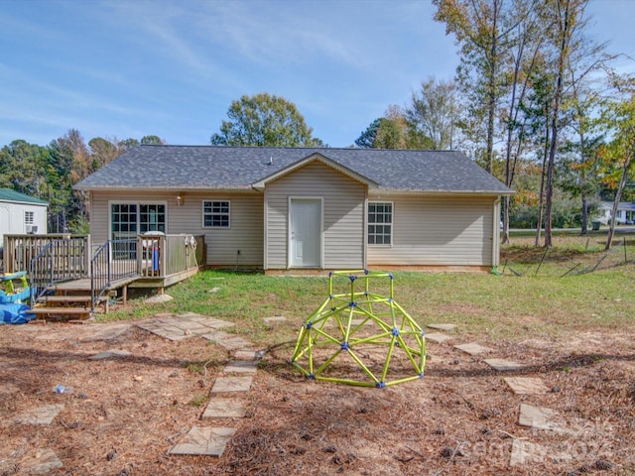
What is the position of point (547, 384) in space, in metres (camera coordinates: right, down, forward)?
(2.15, 1.37, 3.97)

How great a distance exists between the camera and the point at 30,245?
29.5 ft

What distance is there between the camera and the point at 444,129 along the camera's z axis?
1270 inches

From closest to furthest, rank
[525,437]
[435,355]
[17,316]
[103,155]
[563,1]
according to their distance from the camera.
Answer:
[525,437]
[435,355]
[17,316]
[563,1]
[103,155]

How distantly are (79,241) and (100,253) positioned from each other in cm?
121

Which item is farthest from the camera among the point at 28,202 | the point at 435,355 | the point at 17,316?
the point at 28,202

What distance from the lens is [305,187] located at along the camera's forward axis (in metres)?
11.5

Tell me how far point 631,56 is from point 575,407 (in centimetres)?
1404

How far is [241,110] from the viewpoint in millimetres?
38750

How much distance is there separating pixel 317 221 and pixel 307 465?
927cm

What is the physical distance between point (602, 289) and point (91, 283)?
35.1ft

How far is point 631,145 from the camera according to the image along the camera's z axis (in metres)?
15.7

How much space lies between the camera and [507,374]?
168 inches

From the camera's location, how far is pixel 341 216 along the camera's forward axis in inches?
458

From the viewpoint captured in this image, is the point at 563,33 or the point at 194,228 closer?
the point at 194,228

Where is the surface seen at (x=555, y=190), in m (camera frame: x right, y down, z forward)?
(18.39, -3.65, 32.81)

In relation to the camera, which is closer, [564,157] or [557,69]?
[557,69]

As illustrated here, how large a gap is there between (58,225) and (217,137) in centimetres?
1551

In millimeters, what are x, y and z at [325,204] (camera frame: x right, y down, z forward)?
(230, -907, 11570)

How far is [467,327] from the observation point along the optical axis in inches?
245

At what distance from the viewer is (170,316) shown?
696 centimetres

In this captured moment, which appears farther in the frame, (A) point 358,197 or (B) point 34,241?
(A) point 358,197

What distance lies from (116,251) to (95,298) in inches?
204
